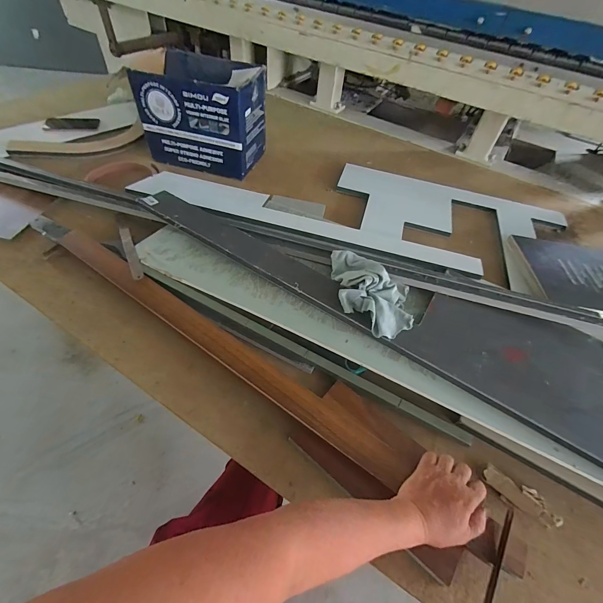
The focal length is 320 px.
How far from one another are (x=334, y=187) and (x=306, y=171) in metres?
0.124

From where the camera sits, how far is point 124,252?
2.218 ft

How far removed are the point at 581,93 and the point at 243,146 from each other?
82.9 centimetres

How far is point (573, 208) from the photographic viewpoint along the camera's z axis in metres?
1.036

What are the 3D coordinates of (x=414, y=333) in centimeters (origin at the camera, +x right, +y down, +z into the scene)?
(20.2, 5.7, 57.1)

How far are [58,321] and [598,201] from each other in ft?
5.122

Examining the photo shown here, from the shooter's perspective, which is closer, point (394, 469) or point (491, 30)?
point (394, 469)

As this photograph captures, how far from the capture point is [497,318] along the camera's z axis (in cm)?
61.6

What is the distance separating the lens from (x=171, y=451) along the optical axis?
0.990 m

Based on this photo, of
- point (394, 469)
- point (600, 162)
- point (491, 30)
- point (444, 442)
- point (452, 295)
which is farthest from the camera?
point (600, 162)

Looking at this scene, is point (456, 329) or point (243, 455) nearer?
point (243, 455)

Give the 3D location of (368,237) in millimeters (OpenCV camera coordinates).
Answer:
(168, -161, 802)

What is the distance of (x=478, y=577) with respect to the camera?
1.394ft

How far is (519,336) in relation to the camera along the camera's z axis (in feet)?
1.947

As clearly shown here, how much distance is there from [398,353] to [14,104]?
160.1cm

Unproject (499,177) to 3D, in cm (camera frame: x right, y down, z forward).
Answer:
(69.1, -43.2, 111.1)

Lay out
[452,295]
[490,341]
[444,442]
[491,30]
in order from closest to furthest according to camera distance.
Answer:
[444,442] < [490,341] < [452,295] < [491,30]

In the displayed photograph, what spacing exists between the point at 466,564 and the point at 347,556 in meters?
0.240

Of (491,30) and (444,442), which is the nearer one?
(444,442)

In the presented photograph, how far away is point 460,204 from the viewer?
94.4 cm

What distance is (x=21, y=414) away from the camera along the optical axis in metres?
1.069

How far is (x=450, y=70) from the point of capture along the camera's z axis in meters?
0.841

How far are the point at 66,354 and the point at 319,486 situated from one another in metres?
1.137
